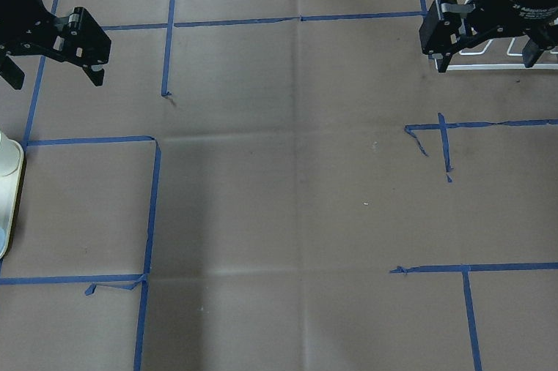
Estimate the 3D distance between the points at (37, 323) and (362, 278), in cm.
49.6
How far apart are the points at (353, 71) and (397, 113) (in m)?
0.112
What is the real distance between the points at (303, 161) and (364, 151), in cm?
10.4
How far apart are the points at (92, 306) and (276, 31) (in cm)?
57.0
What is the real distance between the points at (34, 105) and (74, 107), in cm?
7.6
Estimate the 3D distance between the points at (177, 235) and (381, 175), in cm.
34.6
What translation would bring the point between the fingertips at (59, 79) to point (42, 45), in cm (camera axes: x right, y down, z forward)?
2.0, -2.3, -8.2
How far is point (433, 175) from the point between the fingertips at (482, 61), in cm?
31.9
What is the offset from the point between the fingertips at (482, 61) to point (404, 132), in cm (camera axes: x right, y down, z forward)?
-1.3, 7.3, 31.6
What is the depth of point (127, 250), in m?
0.816
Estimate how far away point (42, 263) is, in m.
0.813
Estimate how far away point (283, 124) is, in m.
0.895
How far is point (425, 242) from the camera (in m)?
0.796
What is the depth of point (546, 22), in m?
0.432
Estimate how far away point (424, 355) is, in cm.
72.9
